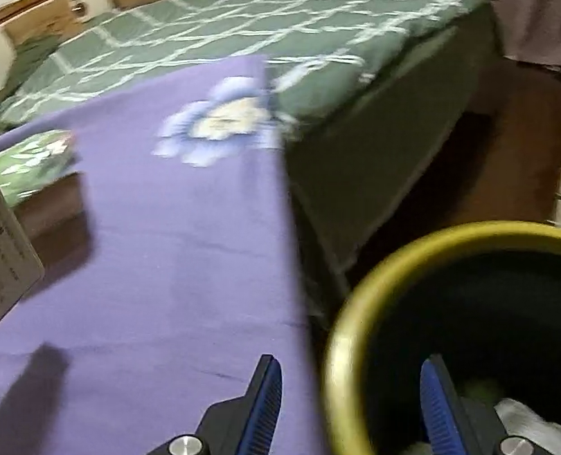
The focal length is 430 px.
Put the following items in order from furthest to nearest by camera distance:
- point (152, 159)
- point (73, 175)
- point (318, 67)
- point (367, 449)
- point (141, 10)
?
point (141, 10)
point (318, 67)
point (152, 159)
point (73, 175)
point (367, 449)

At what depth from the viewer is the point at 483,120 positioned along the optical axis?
6.102 feet

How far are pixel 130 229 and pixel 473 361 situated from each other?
0.271 metres

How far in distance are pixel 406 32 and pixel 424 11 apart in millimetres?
277

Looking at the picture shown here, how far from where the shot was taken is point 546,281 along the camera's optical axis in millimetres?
257

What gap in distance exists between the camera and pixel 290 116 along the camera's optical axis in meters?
0.724

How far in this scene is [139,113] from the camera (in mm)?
415

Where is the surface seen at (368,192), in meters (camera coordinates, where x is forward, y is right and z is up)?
(0.928, 0.192, 0.079)

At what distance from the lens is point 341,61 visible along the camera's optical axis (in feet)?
2.905

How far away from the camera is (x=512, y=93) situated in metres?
2.066

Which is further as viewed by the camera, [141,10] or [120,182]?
[141,10]

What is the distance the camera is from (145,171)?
32.3cm

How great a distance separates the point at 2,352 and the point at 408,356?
0.265 m

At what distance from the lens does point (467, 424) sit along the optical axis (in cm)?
7.8

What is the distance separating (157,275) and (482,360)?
0.815ft

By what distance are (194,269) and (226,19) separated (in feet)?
5.911

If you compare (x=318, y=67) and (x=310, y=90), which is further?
(x=318, y=67)

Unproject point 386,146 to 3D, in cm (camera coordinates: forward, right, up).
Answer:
(96.5, 24.3, 19.2)

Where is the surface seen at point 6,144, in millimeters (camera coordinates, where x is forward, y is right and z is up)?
(455, -353, 111)

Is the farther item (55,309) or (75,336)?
(55,309)

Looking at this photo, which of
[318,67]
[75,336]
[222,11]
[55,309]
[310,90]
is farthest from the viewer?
[222,11]

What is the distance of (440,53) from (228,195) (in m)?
1.149

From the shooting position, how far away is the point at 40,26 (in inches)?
73.46
